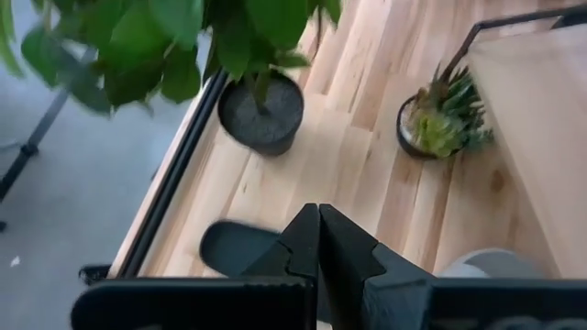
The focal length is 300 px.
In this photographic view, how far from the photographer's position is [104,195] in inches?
63.40

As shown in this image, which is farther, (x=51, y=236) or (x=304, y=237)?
(x=51, y=236)

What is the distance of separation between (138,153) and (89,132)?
14.74 inches

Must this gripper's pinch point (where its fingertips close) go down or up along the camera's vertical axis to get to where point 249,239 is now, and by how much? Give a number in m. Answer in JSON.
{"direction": "down", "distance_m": 0.083}

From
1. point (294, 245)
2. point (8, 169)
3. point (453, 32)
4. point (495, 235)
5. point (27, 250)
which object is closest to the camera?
point (294, 245)

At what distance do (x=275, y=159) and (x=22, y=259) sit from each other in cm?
180.7

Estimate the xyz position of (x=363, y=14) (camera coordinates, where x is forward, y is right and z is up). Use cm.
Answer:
(56.3, 12.9, 29.3)

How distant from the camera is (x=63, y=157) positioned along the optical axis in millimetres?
1713

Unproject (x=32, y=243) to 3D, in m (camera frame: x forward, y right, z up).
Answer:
(1.555, -1.392, -0.401)

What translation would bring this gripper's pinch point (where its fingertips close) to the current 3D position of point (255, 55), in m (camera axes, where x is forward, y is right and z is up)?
(0.075, -0.035, 0.089)

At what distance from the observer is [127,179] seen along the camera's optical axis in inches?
64.22

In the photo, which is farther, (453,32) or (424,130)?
(453,32)

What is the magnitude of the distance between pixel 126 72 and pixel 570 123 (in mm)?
412

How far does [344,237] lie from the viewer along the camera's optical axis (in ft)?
0.255

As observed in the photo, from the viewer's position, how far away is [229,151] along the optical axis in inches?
19.39

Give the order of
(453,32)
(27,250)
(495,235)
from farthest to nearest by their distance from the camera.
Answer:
(27,250) → (453,32) → (495,235)

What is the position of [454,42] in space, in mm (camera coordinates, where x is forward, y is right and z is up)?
(527, 284, 224)

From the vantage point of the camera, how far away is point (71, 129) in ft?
5.830

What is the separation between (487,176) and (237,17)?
44.2cm

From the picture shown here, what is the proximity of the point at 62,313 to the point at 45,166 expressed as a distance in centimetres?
83.1

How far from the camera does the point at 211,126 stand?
0.511 m

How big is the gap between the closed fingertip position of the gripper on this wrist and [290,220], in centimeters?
34.4

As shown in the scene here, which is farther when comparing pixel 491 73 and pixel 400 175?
pixel 400 175

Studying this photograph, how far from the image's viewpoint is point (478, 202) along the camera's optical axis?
1.425ft

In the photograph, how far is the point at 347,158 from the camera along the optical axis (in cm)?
47.2

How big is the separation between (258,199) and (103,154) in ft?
5.334

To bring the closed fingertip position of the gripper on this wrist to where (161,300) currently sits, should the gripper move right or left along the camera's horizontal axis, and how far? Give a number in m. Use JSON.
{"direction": "left", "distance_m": 0.026}
